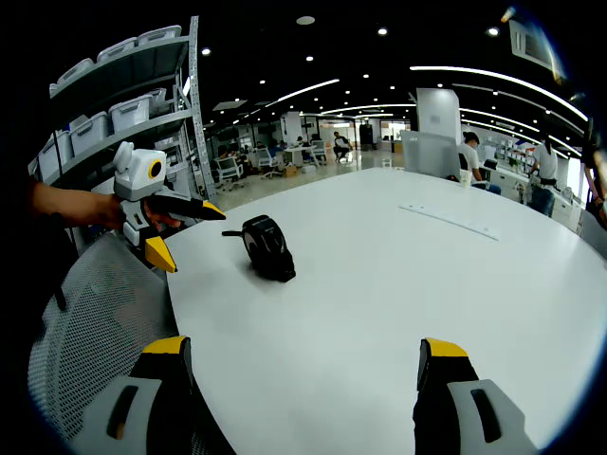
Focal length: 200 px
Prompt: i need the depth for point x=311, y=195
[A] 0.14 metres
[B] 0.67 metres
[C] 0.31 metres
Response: [B]

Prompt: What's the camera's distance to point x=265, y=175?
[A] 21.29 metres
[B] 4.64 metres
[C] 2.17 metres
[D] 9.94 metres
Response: [B]

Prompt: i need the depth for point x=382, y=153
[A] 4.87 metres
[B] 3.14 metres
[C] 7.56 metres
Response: [A]

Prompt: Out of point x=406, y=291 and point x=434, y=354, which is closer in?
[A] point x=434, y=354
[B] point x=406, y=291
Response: [A]

